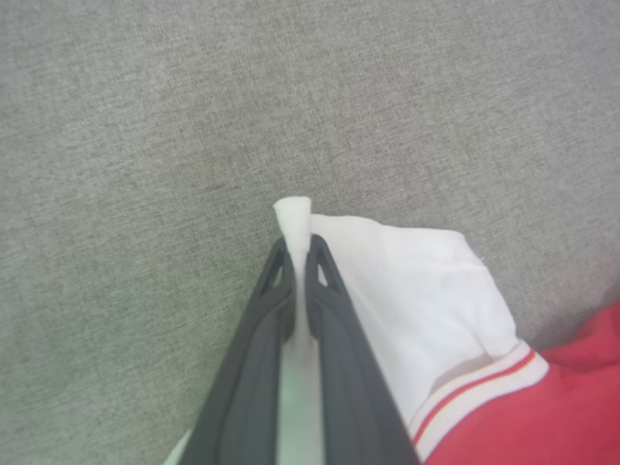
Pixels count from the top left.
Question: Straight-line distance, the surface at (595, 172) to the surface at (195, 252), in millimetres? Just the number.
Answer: 194

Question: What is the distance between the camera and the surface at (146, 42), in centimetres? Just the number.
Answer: 13

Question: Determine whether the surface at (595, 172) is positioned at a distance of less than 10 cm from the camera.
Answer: No.

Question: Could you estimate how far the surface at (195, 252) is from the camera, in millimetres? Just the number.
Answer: 124

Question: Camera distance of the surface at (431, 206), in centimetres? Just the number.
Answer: 14

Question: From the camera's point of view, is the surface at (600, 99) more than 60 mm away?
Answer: Yes.

